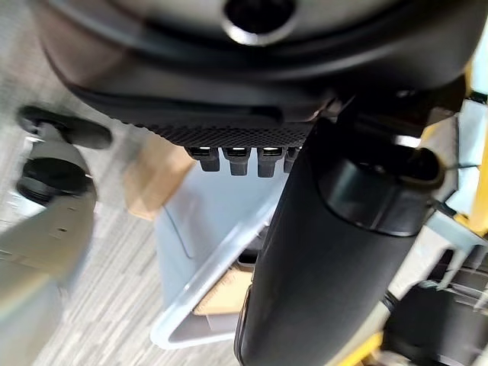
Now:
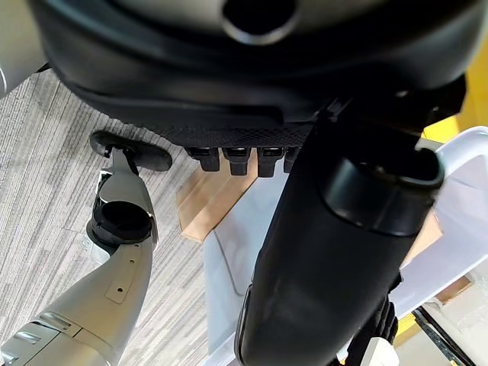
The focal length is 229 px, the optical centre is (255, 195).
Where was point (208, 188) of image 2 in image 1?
[154, 161]
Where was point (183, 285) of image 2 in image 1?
[138, 272]
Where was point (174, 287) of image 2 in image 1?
[129, 275]
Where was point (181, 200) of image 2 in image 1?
[126, 180]
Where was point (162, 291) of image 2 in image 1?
[115, 280]
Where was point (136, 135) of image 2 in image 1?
[69, 110]
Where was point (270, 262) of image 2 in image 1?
on the gripper
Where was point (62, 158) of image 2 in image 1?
out of view
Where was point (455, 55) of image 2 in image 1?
on the gripper
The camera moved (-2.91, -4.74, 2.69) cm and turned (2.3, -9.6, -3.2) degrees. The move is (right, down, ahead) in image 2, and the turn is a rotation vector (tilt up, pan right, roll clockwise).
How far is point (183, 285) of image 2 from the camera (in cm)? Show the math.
Match in image 1: (138, 272)
Lens distortion: small
Corrected for the turn = (138, 272) rotated by (-2.3, 9.6, 3.2) degrees = (178, 271)
Parallax in y = 271 - 285 = -14 px
Pixels from centre = 271 - 195 = 76 px
Depth = (focal length × move down - pixels from centre × move ahead) / parallax = (229 × (-4.74) - 76 × 2.69) / (-14) = (-1085.46 - 204.44) / (-14) = -1289.9 / (-14) = 92.1 cm
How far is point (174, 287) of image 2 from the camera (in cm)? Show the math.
Match in image 1: (129, 275)
Lens distortion: small
Corrected for the turn = (129, 275) rotated by (-2.3, 9.6, 3.2) degrees = (170, 273)
Parallax in y = 273 - 287 = -14 px
Pixels from centre = 273 - 195 = 78 px
Depth = (focal length × move down - pixels from centre × move ahead) / parallax = (229 × (-4.74) - 78 × 2.69) / (-14) = (-1085.46 - 209.82) / (-14) = -1295.28 / (-14) = 92.5 cm
